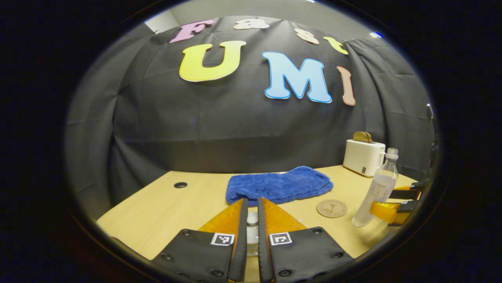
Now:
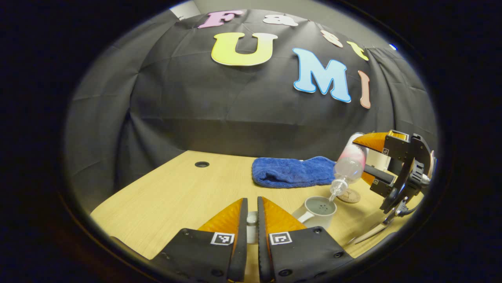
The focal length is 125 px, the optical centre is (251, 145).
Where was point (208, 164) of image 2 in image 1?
[186, 184]
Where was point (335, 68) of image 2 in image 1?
[311, 67]
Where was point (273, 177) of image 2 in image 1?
[245, 197]
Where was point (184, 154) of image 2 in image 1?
[165, 175]
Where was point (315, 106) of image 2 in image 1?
[292, 113]
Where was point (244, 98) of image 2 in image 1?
[214, 114]
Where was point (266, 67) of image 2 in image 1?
[235, 78]
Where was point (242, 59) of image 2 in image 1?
[209, 73]
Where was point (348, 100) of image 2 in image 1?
[328, 100]
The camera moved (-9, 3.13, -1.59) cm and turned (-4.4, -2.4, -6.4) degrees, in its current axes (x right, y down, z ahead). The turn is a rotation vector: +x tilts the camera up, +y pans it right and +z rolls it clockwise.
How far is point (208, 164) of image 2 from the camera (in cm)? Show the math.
Same point in image 1: (186, 184)
Lens distortion: too large to triangulate
Depth by eye ≈ 49.1 cm
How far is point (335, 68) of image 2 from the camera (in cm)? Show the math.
Same point in image 1: (311, 67)
Lens distortion: too large to triangulate
Depth by eye ≈ 47.5 cm
